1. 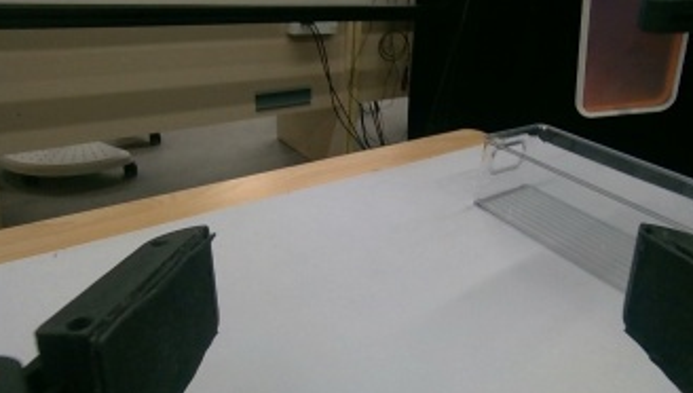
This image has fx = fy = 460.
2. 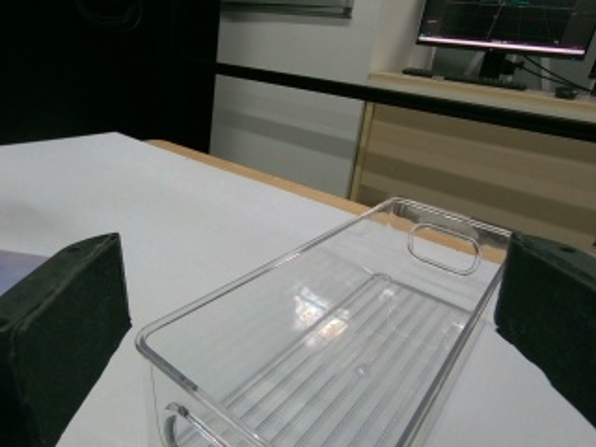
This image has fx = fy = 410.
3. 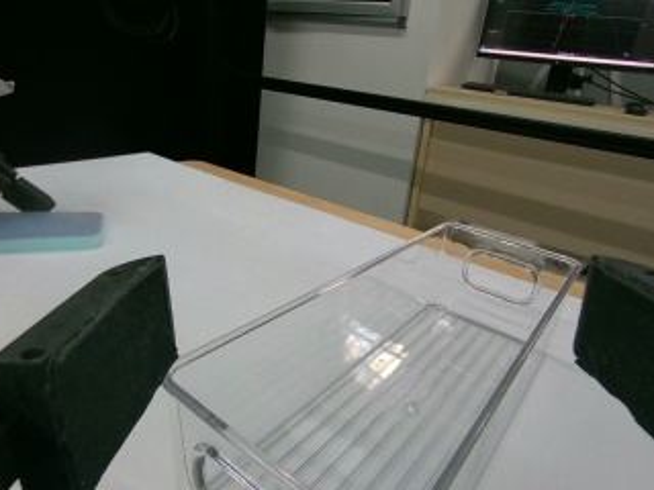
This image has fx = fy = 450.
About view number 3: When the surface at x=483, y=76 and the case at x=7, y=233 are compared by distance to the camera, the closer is the case at x=7, y=233.
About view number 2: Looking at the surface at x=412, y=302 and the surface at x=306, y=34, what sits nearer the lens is the surface at x=412, y=302.
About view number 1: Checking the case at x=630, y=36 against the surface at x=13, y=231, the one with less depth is the case at x=630, y=36.
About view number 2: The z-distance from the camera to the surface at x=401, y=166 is 59.7 inches.
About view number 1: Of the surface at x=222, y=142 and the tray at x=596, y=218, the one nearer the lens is the tray at x=596, y=218.
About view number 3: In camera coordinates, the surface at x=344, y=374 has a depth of 10.6 inches.
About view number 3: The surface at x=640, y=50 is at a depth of 55.4 inches.
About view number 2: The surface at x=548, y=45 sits 58.7 inches from the camera.
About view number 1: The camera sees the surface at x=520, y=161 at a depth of 17.8 inches.
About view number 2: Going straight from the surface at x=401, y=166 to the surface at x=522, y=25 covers 26.8 inches.
